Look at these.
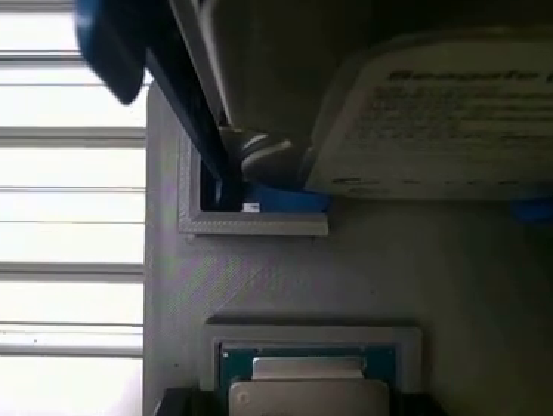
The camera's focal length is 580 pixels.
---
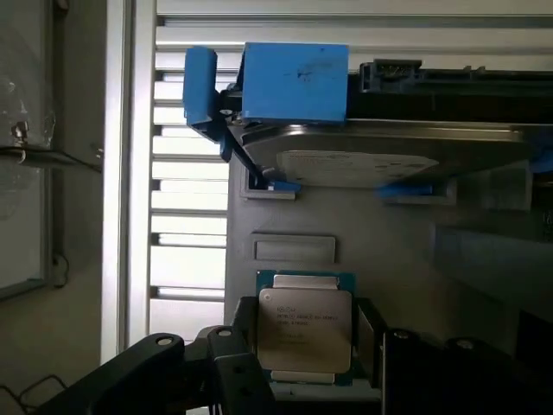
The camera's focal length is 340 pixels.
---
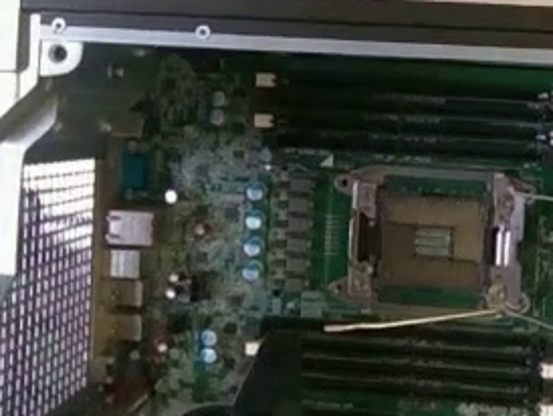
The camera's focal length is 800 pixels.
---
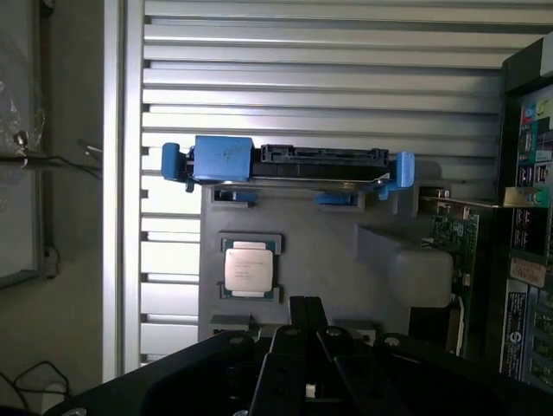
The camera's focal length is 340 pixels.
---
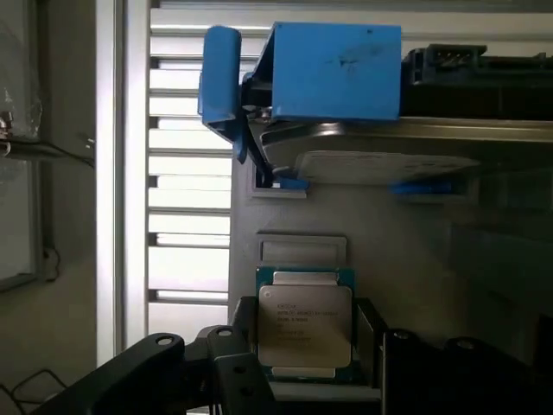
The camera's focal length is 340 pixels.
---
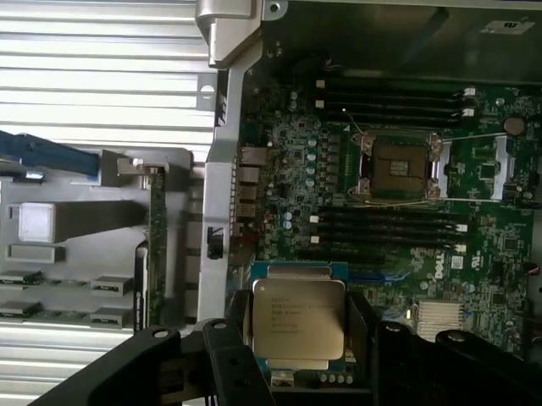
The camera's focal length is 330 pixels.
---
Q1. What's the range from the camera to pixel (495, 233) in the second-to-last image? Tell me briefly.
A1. Roughly 17.5 cm from the viewpoint.

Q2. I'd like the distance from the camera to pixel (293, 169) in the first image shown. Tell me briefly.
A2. Somewhere near 10.9 cm.

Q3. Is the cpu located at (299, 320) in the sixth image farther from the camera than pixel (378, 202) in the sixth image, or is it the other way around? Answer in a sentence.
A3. Pixel (378, 202) in the sixth image is the more distant one.

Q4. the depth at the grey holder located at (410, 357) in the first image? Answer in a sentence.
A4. It's 15.2 cm away.

